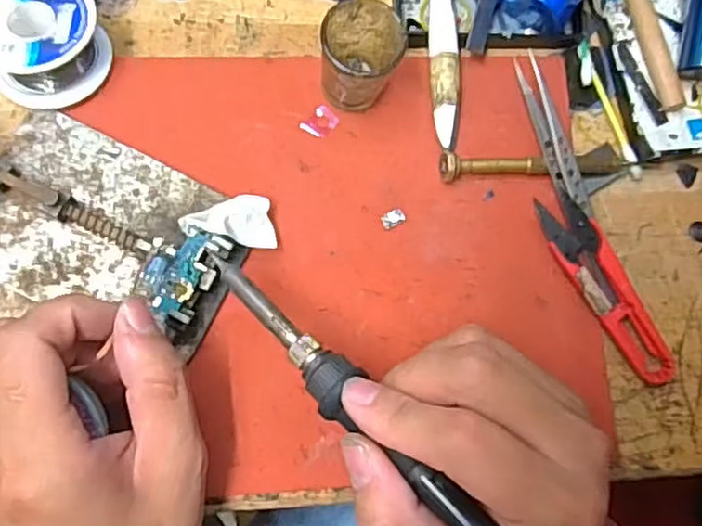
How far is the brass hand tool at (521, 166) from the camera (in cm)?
33.4
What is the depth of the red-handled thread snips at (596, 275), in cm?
32.4
